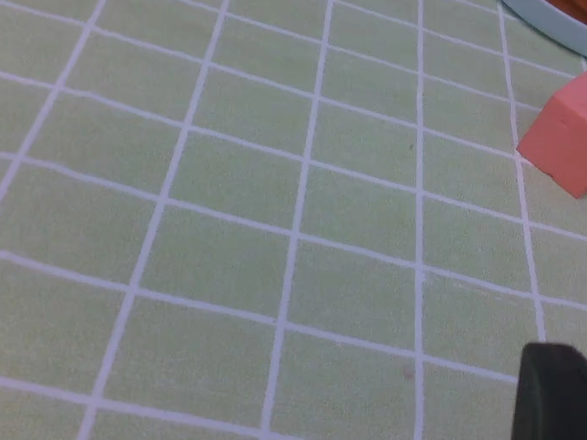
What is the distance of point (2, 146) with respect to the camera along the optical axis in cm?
26.6

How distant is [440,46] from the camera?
38.1cm

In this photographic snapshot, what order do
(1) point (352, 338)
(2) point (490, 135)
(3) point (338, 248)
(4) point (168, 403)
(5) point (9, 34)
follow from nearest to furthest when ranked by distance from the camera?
(4) point (168, 403) < (1) point (352, 338) < (3) point (338, 248) < (5) point (9, 34) < (2) point (490, 135)

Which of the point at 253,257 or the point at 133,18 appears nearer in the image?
the point at 253,257

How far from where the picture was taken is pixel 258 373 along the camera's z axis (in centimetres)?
23.4

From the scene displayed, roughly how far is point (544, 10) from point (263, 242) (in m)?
0.233

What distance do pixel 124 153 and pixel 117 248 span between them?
43mm

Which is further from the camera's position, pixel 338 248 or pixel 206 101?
pixel 206 101

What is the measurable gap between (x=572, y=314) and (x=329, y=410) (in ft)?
0.361

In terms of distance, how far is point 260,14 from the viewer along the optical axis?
14.01 inches

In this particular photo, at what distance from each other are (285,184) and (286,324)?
2.45 inches

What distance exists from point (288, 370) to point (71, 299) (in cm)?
6.8

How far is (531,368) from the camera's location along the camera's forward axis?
10.4 centimetres

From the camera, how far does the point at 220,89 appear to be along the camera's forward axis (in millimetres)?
314

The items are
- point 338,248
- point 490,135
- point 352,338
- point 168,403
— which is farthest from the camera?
point 490,135

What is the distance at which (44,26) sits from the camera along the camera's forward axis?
31.0 cm

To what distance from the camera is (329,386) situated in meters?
0.237

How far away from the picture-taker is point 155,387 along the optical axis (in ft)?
0.730

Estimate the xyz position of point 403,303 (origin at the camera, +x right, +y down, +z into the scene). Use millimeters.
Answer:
(38, 29, 266)

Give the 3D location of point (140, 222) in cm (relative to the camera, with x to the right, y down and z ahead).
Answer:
(-5.1, 0.1, 26.0)

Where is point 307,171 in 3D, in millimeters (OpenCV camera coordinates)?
(5, -19, 297)

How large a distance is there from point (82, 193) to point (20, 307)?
0.048 metres

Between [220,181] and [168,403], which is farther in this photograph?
[220,181]
